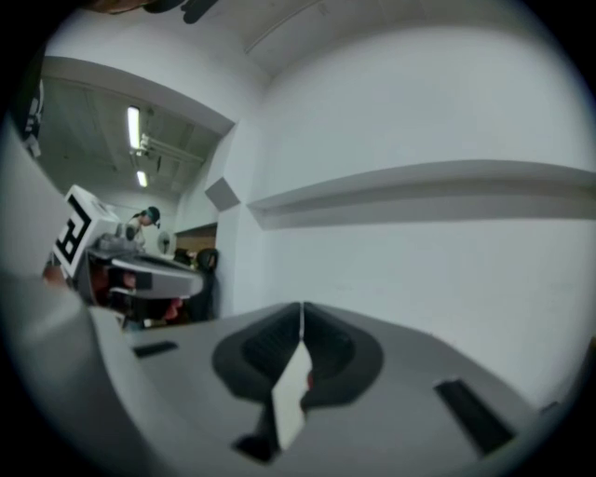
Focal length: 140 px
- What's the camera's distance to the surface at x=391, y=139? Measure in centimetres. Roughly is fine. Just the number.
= 39
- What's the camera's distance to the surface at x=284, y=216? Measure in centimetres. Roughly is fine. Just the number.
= 89
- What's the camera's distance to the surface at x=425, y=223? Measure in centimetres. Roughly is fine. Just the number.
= 43
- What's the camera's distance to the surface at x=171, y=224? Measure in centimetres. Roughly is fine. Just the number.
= 465
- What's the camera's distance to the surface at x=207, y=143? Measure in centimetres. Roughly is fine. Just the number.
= 240
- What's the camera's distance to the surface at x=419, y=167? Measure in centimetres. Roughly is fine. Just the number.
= 35
